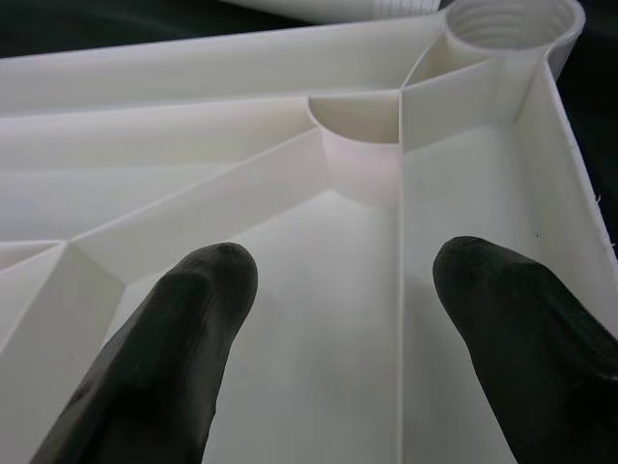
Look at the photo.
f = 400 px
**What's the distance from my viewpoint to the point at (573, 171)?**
Somewhere near 0.11 m.

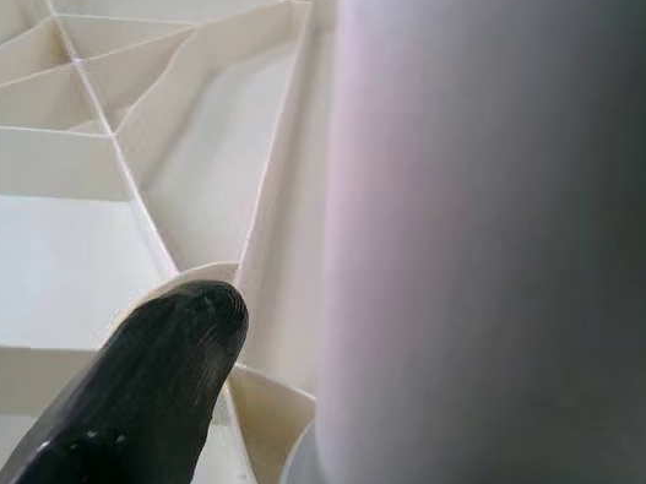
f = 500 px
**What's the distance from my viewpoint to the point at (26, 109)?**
Somewhere near 0.27 m.

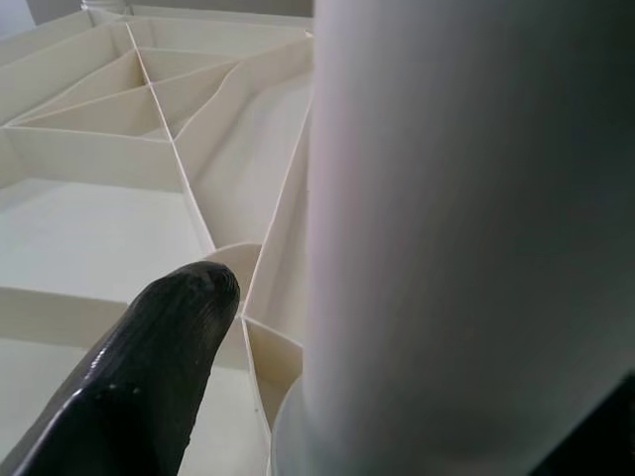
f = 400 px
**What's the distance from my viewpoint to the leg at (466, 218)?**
Somewhere near 0.05 m.

